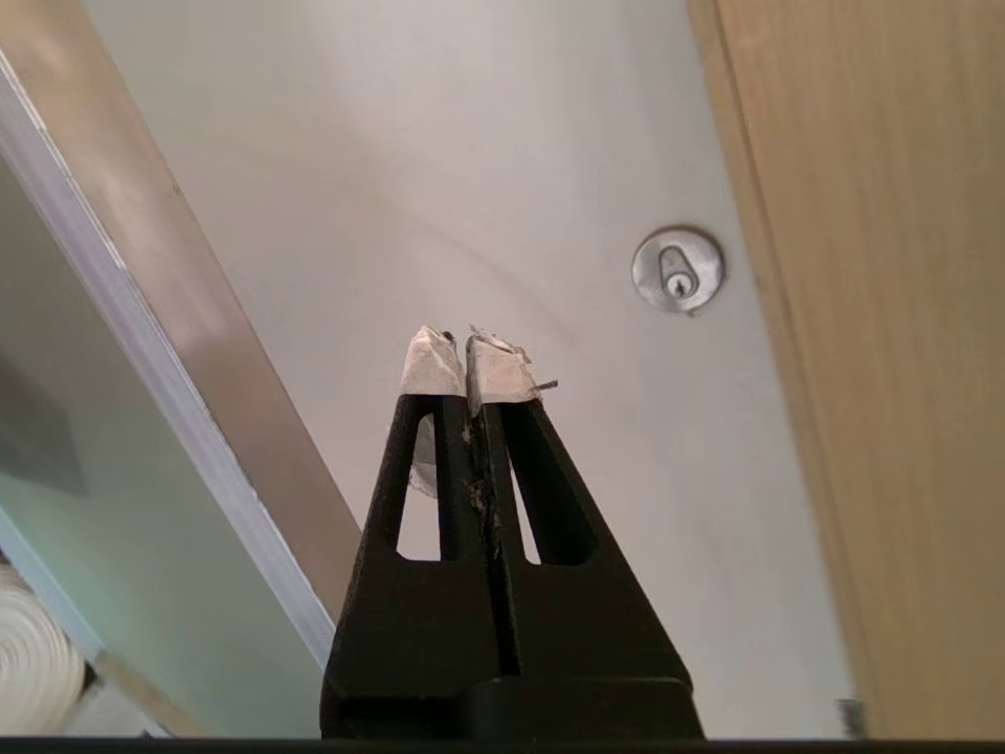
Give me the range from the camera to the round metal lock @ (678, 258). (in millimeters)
363 mm
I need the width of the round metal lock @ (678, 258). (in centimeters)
4.6 cm
